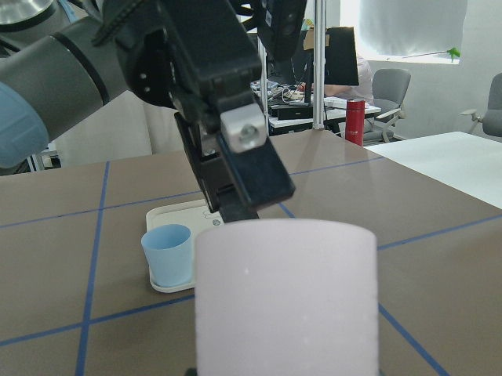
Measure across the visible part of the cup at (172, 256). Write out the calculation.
Actual span ≈ 9.7 cm
Edge pixels: (162, 225), (181, 283)
Span in the image = √((181 − 162)² + (283 − 225)²) = 61 px
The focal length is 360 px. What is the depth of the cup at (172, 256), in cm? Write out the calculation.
Depth = focal length × actual span / span in the image = 360 × 9.7 / 61 = 57.2 cm
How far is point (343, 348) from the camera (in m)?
0.11
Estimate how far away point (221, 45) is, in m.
0.18
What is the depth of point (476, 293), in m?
0.52
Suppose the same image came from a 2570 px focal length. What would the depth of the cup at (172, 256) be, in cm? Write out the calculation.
Depth = focal length × actual span / span in the image = 2570 × 9.7 / 61 = 408.7 cm
